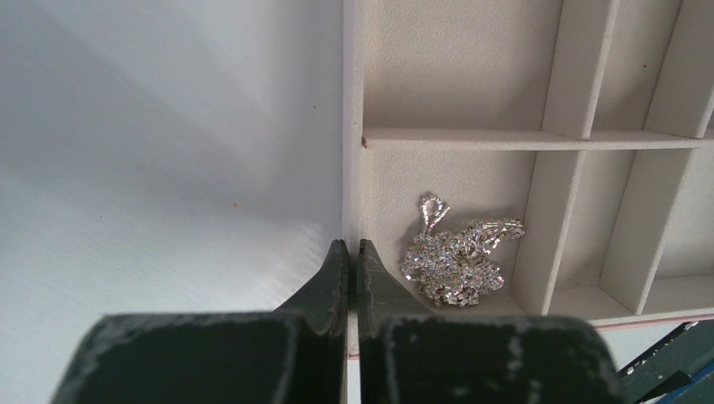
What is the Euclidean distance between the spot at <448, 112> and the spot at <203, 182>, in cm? Close to 10.2 cm.
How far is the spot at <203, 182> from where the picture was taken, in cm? It's about 14.0 cm away.
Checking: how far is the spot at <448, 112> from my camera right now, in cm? Somewhere near 14.8 cm.
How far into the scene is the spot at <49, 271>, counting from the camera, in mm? Somewhere near 141 mm.
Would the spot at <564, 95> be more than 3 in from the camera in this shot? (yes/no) yes
